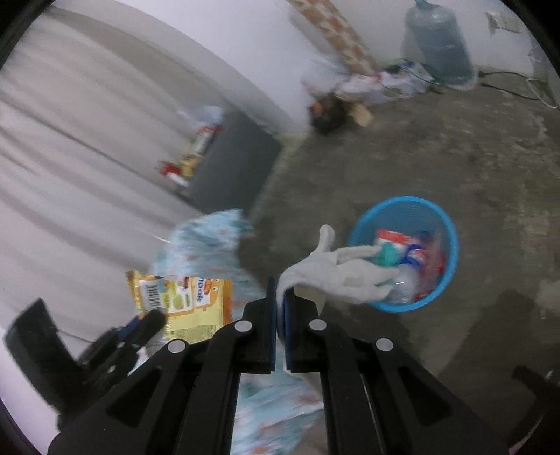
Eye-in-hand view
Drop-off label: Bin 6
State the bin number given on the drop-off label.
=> Bin 6
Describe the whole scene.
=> A black gripper is seen from above a grey floor, with a crumpled white item and a yellow-orange item near it. A round blue basket holding several colourful things sits on the floor, and a blue-and-white patterned cloth is on the left. A large clear bluish jug and some clutter stand near the wall at the top.
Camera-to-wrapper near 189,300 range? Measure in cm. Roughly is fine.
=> Roughly 17 centimetres
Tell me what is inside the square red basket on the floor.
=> The basket is round and blue; it holds colourful packaging-like items.
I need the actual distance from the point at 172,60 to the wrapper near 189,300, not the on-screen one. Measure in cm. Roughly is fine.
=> Roughly 148 centimetres
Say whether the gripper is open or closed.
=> The gripper looks open, with its black tips spread wide apart.
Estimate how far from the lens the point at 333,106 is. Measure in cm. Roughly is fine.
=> Roughly 90 centimetres
